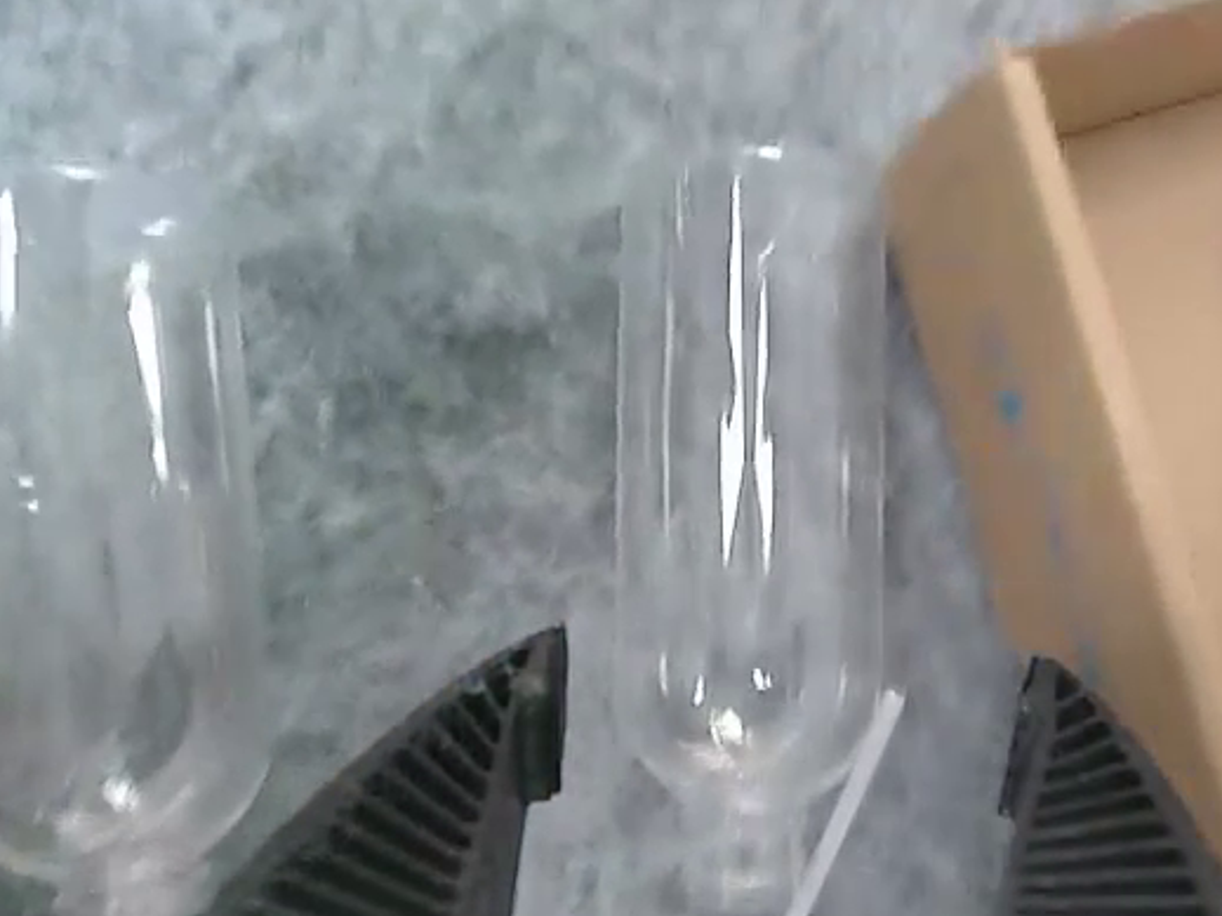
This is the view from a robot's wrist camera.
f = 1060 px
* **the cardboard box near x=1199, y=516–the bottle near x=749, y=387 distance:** 9.9 centimeters
